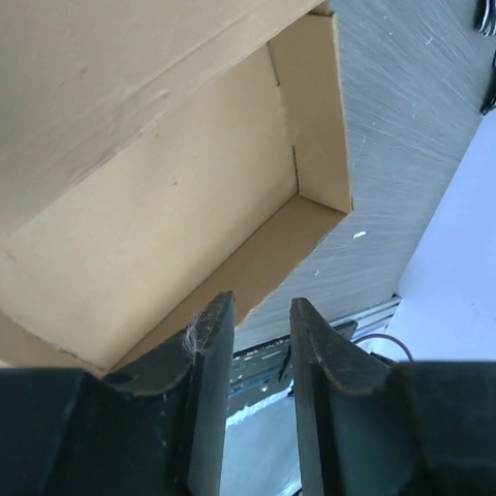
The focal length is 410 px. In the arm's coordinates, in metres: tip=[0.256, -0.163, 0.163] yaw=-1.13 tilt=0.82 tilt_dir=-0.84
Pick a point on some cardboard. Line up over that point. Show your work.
Cardboard: pixel (229, 188)
Spot straight below the gripper: (75, 164)
Offset right in the image ≈ 0.113 m
Offset up in the image ≈ -0.061 m
Image right, in the arm's axes = (cos(yaw), sin(yaw)) = (cos(-1.13), sin(-1.13)) = (0.427, -0.904)
Image up, in the arm's axes = (-sin(yaw), cos(yaw)) = (0.904, 0.427)
Move = offset right · image right + offset up · image up = 0.113 · (0.427, -0.904) + (-0.061) · (0.904, 0.427) = (-0.007, -0.128) m
Target = tip + move = (0.256, -0.163) + (-0.007, -0.128) = (0.249, -0.291) m
Length of the move = √((-0.007)² + (-0.128)²) = 0.128 m
Lined up already (within 0.02 m)? 0.128 ≥ 0.02, so no
